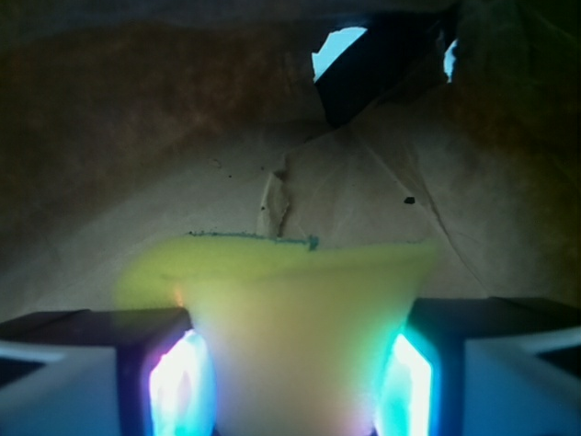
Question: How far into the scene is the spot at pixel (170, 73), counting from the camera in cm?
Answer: 7.4

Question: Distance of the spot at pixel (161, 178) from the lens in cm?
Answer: 8.6

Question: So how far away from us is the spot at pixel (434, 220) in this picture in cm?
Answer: 9.2

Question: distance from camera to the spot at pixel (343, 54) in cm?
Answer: 8.5

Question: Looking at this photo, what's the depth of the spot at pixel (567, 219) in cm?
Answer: 7.6

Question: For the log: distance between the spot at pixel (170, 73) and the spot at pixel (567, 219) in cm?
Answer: 10.9

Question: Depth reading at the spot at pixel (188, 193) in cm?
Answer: 8.7

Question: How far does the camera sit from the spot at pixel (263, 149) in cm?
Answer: 9.4

